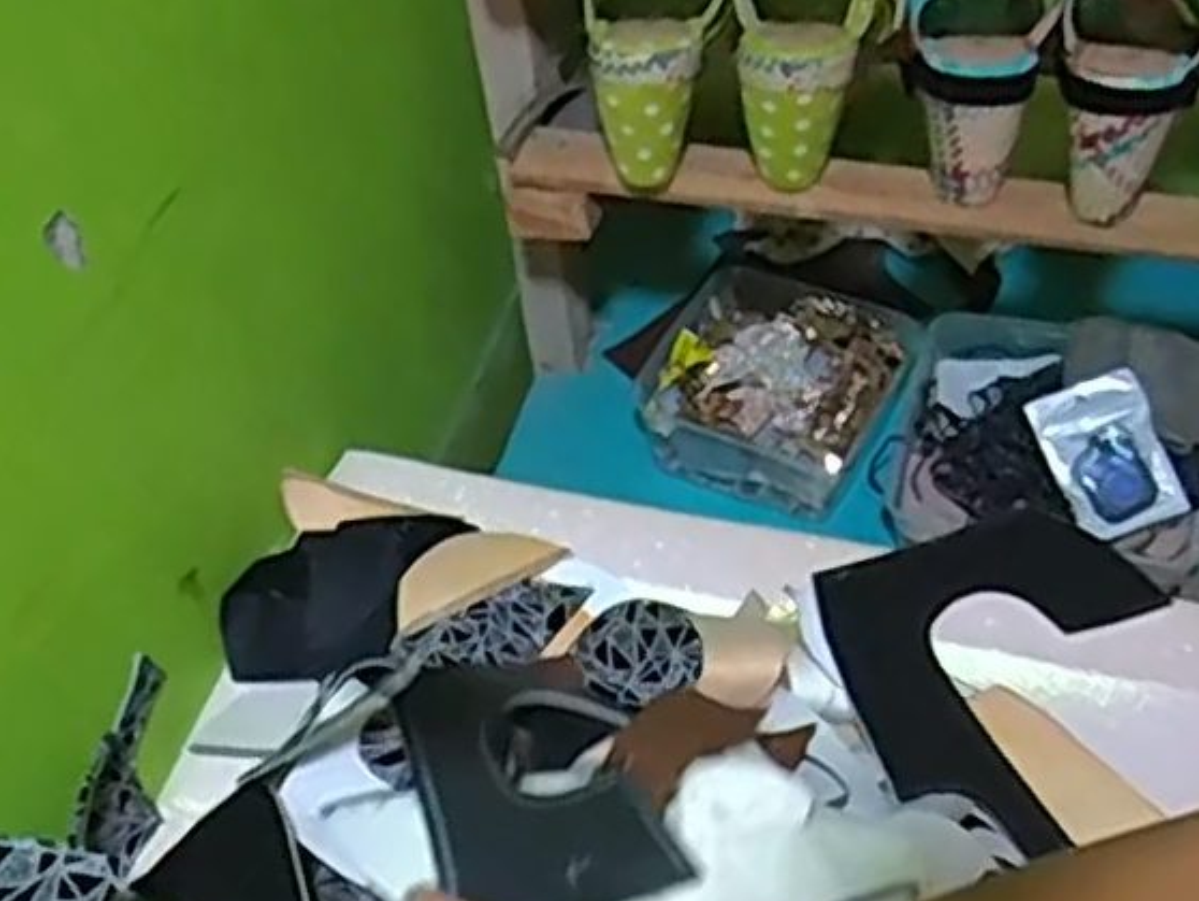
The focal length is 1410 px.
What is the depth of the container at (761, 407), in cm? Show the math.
Edge pixels: (651, 352), (879, 432)
Physical span ≈ 17.1 cm
Span in pixels = √((879 − 651)² + (432 − 352)²) = 242 px
Distance = focal length × physical span ÷ span in pixels = 1410 × 17.1 ÷ 242 = 99.6 cm
